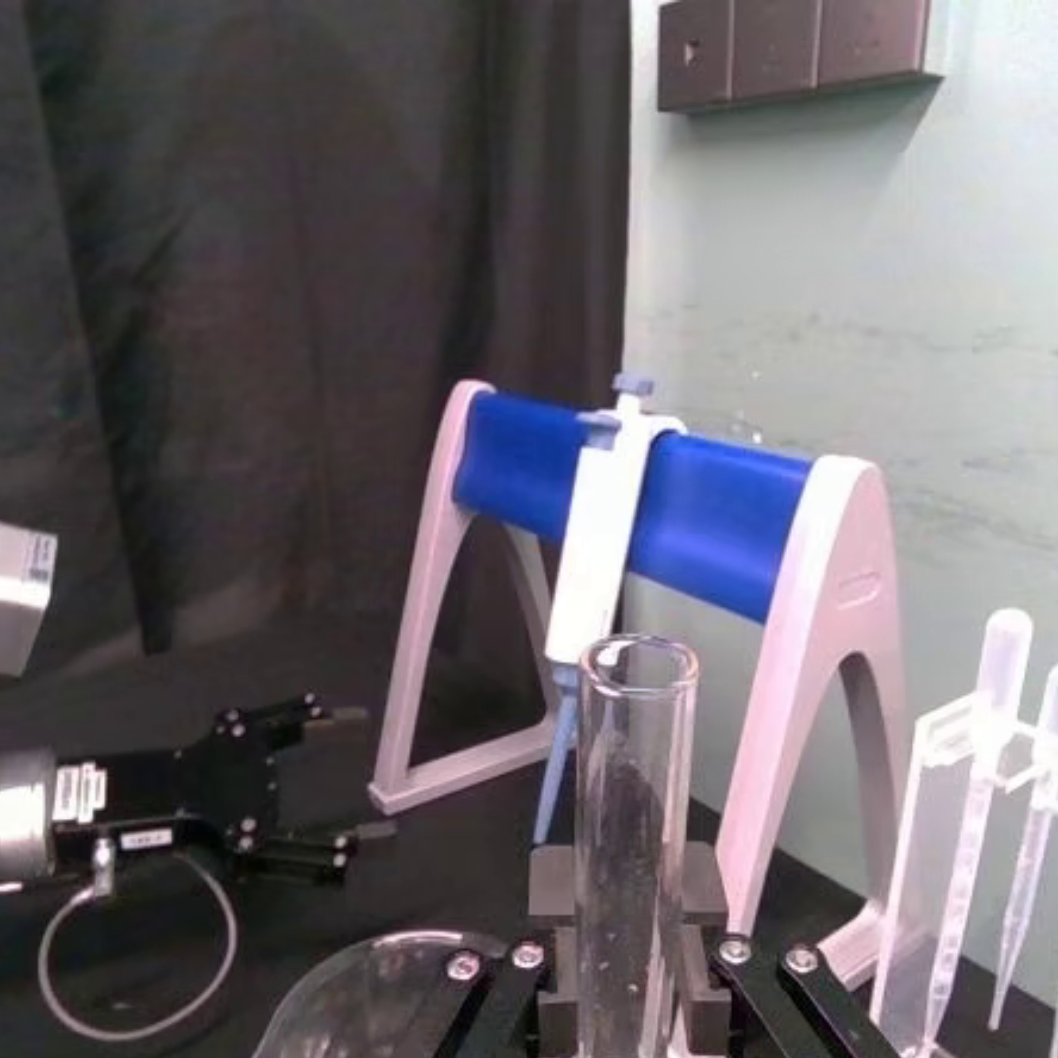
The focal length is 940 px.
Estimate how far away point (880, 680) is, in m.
0.408
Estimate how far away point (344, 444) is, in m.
0.891
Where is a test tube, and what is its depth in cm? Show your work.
Location: (630, 930)
Opposite edges: (575, 848), (683, 853)
Apparent size = sqrt((683 - 575)^2 + (853 - 848)^2) = 108 px
True size: about 1.5 cm
Depth = focal length * true size / apparent size = 940 * 1.5 / 108 = 13.1 cm
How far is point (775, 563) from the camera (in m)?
0.387
